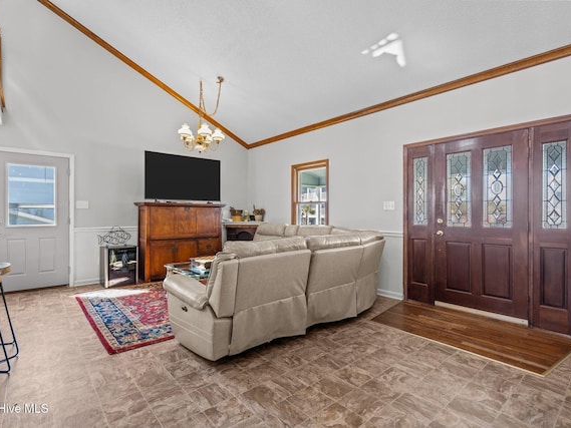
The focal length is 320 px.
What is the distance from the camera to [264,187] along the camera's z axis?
22.5ft

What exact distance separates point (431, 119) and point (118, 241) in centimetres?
517

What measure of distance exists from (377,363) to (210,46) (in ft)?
14.7

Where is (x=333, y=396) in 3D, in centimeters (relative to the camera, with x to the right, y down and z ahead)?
(31, 119, 210)

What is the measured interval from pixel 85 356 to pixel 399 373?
2.52 metres

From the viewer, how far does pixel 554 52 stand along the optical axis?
10.6 ft

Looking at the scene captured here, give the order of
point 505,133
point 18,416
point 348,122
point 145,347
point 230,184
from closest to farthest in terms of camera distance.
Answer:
1. point 18,416
2. point 145,347
3. point 505,133
4. point 348,122
5. point 230,184

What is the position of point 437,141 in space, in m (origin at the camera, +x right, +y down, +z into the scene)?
(1.92, -0.92, 4.12)

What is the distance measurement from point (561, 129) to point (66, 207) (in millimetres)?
6412

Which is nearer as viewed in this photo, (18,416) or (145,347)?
(18,416)

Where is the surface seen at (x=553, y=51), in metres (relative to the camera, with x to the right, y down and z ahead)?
(2.64, -1.60, 3.23)

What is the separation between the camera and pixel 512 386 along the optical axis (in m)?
2.26

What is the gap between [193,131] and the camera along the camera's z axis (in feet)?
20.6

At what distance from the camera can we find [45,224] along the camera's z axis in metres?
4.76

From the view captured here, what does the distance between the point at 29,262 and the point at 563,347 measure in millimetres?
6520

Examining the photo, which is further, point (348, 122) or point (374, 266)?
point (348, 122)

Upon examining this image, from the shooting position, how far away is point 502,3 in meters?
2.92

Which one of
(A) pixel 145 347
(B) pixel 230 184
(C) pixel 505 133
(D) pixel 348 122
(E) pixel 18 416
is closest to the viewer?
(E) pixel 18 416

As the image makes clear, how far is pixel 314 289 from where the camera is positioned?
3.08 metres

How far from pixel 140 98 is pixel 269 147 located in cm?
256

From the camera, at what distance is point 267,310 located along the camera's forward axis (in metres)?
2.68

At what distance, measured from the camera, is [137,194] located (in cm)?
562

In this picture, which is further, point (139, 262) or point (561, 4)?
point (139, 262)
